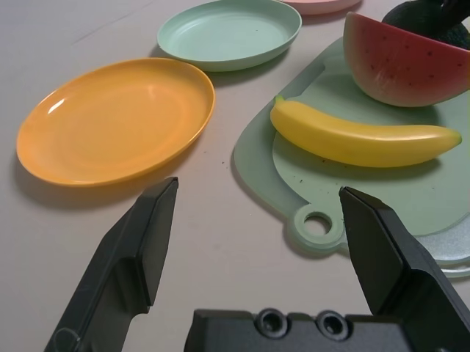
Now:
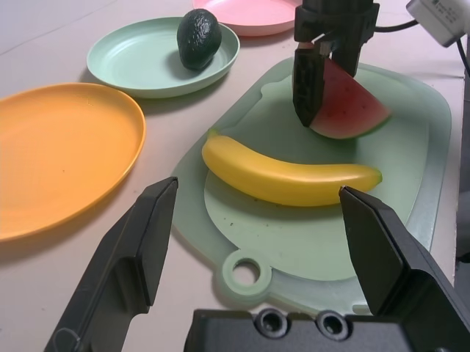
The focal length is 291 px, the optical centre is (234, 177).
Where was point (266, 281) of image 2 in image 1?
[337, 233]
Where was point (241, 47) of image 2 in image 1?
[304, 24]
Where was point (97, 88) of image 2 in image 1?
[167, 62]
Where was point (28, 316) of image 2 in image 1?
hidden
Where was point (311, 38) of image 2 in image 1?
moved
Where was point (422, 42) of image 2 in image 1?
out of view
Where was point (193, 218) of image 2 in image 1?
[263, 176]
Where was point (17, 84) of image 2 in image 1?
[96, 63]
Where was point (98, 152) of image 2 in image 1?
[171, 117]
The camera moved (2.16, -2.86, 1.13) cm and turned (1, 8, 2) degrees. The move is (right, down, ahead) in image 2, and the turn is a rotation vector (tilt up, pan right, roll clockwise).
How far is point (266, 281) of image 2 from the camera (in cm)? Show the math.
In image 1: (337, 233)
Lens distortion: small
Corrected for the turn = (337, 233) rotated by (-1, -8, -2) degrees = (295, 233)
Parallax in y = 233 - 281 = -48 px
Pixels from centre = 233 - 177 = 56 px
Depth = (focal length * move down - pixels from centre * move ahead) / parallax = (291 * (-2.86) - 56 * 1.13) / (-48) = (-832.26 - 63.28) / (-48) = -895.54 / (-48) = 18.7 cm
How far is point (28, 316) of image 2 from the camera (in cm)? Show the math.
In image 1: hidden, so can't triangulate
Depth by eye ~ 18.2 cm
